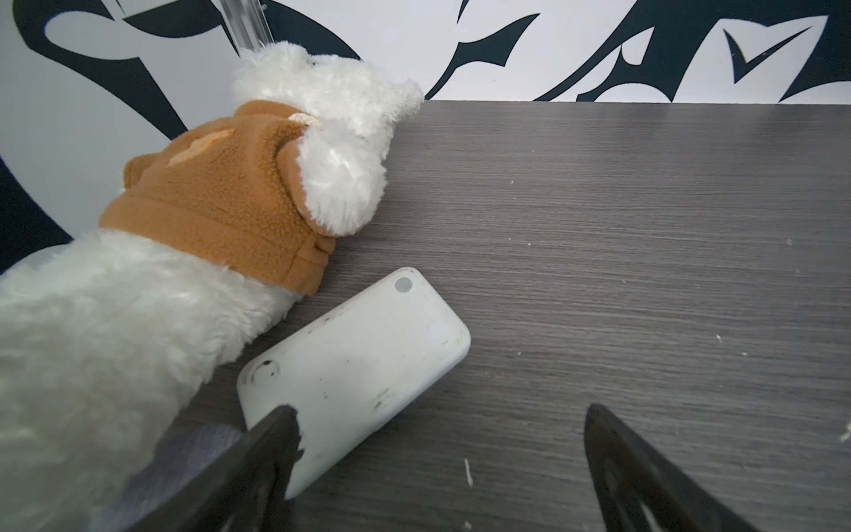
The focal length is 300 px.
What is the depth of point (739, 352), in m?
0.167
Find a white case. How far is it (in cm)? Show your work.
Pixel: (350, 370)
Edge pixels: (307, 326), (385, 423)
Apparent size = √((385 - 307)² + (423 - 326)²) = 124 px
True size ≈ 6.3 cm
Depth = focal length × true size / apparent size = 300 × 6.3 / 124 = 15.2 cm
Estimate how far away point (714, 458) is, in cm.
13.8
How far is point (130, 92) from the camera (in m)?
0.267
